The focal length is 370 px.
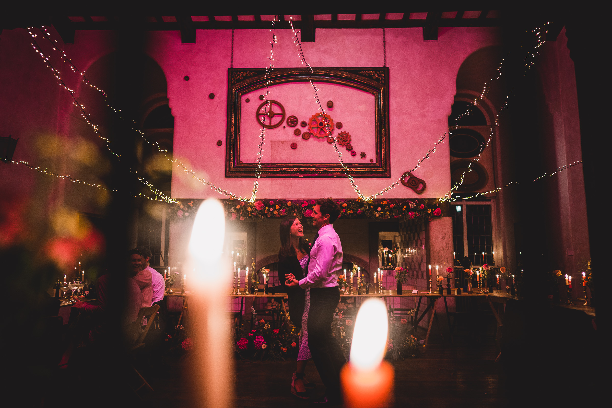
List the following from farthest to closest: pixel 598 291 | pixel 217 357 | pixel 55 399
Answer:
1. pixel 217 357
2. pixel 55 399
3. pixel 598 291

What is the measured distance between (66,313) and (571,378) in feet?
23.4

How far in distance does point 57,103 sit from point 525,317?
27.3 feet

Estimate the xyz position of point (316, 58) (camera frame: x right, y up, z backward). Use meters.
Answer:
(0.22, 3.02, -7.64)

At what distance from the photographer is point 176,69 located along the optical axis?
25.1 ft

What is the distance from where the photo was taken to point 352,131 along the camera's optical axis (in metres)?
7.49

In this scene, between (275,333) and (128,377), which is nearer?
(128,377)

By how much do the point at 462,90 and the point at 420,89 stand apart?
2.28 metres

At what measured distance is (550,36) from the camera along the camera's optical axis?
23.6 feet

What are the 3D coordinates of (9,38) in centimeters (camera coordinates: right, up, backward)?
(-461, 258, -574)

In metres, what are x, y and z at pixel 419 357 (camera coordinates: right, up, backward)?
(1.60, -2.16, -5.19)

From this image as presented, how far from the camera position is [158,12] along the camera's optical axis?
2488 millimetres

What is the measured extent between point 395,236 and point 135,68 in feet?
28.0

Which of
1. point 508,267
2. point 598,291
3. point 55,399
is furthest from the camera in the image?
point 508,267

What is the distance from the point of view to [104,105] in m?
8.09

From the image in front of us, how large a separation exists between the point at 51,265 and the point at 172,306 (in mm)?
2429

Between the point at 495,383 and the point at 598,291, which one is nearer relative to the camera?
the point at 598,291

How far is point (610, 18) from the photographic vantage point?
2.00 meters

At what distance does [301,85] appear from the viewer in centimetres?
759

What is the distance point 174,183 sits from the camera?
7.39 m

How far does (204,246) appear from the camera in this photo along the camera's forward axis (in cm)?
753

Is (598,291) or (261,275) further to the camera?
(261,275)

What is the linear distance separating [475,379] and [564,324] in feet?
7.10
